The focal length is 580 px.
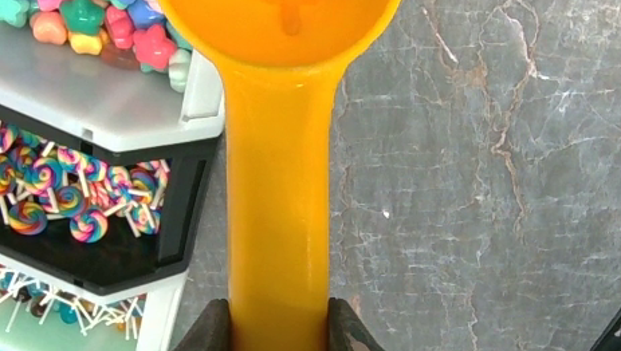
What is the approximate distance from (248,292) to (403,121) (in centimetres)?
23.3

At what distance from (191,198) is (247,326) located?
252 mm

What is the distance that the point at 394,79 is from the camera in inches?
12.80

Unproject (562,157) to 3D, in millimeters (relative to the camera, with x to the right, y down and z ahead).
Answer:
(139, -9, 327)

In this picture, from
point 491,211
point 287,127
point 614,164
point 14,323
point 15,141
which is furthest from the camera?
point 14,323

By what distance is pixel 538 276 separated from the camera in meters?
0.37

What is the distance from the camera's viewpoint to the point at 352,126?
1.140ft

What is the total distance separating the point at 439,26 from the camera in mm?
305

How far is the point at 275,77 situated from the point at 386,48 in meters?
0.21

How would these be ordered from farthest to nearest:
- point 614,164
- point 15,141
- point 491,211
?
1. point 15,141
2. point 491,211
3. point 614,164

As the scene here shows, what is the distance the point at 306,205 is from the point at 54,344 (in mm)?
408

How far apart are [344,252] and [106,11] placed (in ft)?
0.70

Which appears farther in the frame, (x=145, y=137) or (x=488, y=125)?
(x=488, y=125)

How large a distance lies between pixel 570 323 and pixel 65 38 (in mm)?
367

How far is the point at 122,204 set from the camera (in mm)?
390

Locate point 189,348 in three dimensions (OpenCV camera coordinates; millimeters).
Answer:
(-22, 32, 102)

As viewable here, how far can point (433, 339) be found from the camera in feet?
1.40

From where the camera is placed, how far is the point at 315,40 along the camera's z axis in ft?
0.39

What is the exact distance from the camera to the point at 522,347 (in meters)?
0.41

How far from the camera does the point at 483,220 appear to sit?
0.36 metres

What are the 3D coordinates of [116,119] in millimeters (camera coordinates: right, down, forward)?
(-101, -28, 301)

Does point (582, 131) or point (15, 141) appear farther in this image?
point (15, 141)
